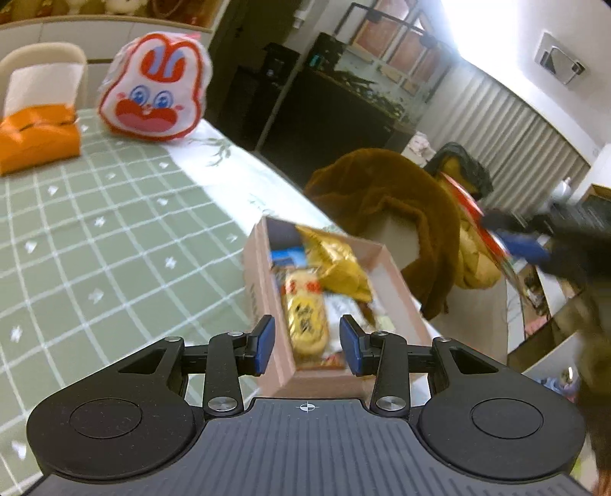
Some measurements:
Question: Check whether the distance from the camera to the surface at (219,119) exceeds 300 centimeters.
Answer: Nope.

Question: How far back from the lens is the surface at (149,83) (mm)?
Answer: Approx. 371 millimeters.

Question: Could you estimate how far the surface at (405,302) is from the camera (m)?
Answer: Approx. 0.359 meters.

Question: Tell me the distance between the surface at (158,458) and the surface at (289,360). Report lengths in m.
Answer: Approx. 0.173 meters.

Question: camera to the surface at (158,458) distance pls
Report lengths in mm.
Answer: Approx. 39 millimeters.

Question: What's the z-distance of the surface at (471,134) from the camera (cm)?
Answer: Approx. 368.0 centimeters.

